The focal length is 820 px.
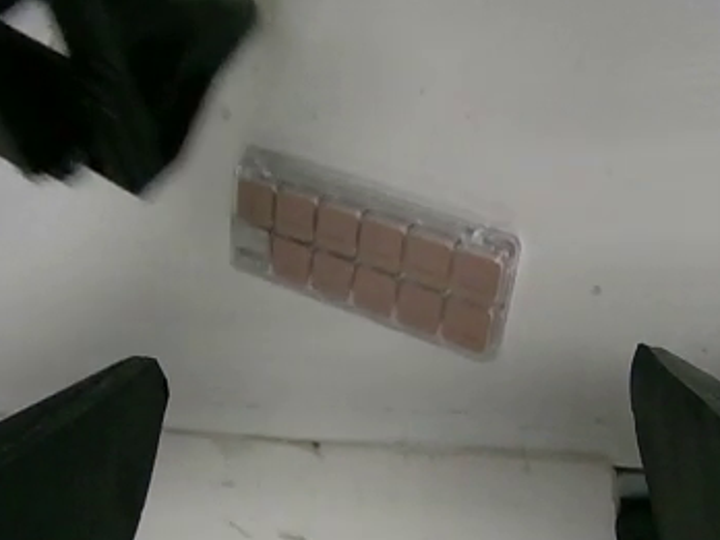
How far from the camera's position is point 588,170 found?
11.12 inches

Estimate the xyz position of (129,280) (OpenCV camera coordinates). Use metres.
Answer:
(-0.117, 0.005, 0.427)

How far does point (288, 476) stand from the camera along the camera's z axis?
410mm

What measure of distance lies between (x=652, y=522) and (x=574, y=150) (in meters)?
0.153

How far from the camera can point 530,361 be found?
0.318 metres

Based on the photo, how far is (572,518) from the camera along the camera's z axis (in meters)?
0.330

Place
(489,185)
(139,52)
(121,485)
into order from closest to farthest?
(121,485) < (139,52) < (489,185)

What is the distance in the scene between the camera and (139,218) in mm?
408

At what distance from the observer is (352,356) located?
1.200ft

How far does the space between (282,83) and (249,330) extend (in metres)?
0.120

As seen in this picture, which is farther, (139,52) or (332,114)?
(332,114)

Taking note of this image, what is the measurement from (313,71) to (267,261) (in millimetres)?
85

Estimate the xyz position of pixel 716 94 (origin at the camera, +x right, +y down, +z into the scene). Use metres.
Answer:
(0.114, -0.056, 0.252)

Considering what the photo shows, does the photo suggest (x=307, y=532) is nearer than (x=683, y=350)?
No

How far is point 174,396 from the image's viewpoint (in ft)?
1.434

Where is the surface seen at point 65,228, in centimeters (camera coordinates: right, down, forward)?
(-15.4, -2.2, 44.0)

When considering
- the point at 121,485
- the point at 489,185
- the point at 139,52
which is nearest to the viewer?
the point at 121,485

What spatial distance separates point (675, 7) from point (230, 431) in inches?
11.49

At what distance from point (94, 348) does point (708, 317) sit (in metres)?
0.325

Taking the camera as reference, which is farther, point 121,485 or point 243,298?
point 243,298

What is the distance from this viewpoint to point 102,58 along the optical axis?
0.218 m

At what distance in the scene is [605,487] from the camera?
318mm

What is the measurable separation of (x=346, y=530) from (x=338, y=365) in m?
0.088
